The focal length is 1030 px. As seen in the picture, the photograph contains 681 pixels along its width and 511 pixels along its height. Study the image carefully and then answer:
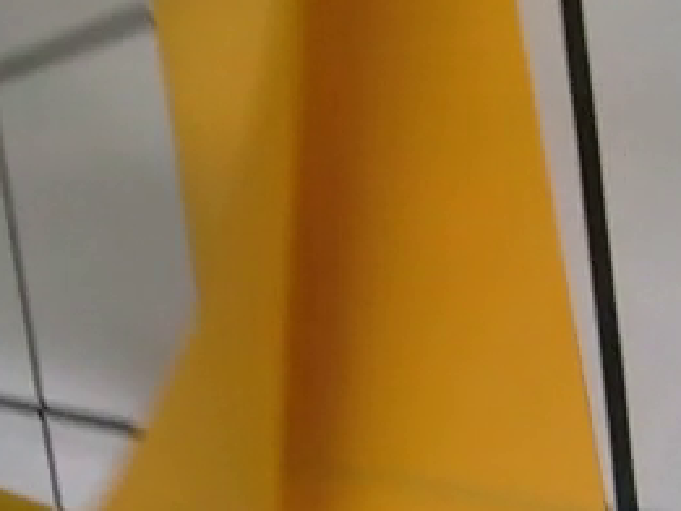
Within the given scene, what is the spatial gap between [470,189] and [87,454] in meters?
0.17

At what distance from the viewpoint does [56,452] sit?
30.3cm

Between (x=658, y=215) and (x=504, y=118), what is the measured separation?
0.098ft

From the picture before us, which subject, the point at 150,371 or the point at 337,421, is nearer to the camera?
the point at 337,421

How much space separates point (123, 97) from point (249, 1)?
0.177 feet

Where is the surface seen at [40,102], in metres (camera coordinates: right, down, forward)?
(-0.081, -0.041, 0.275)

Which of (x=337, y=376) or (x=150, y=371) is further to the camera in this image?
(x=150, y=371)

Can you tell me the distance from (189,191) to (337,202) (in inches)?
1.93

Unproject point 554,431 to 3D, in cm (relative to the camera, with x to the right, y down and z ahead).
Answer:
(3.4, 2.8, 16.6)

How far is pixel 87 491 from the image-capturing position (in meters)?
0.29

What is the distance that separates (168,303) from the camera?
24.5 centimetres

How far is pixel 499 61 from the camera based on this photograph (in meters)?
0.16

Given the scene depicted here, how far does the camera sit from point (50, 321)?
0.960 ft

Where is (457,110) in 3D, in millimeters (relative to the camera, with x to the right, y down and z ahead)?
(19, -24, 170)

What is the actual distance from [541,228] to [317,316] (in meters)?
0.06

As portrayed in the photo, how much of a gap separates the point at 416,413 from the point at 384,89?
5.9 centimetres

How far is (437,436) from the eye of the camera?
186 millimetres

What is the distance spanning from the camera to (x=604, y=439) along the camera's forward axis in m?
0.16

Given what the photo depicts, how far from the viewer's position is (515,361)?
17.0 cm

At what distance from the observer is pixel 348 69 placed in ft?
0.61
